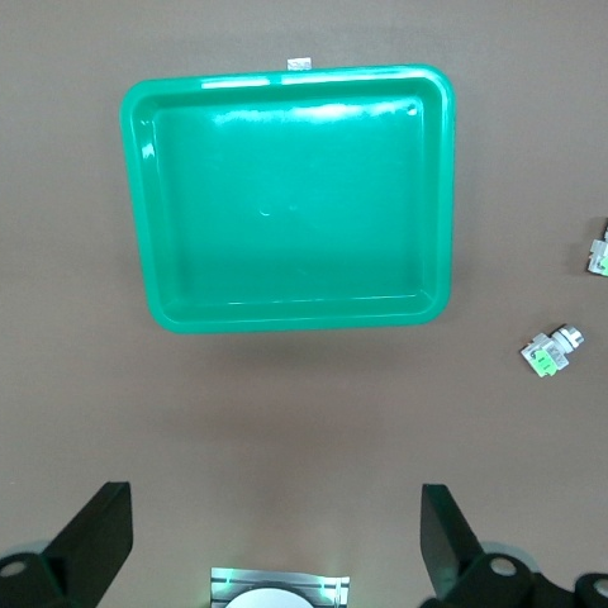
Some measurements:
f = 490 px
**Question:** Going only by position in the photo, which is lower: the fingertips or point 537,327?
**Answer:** the fingertips

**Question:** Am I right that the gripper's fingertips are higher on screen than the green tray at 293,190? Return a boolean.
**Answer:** false

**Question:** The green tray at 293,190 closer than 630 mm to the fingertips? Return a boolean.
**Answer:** true

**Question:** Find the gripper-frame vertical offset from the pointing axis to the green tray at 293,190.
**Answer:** up: 158 mm

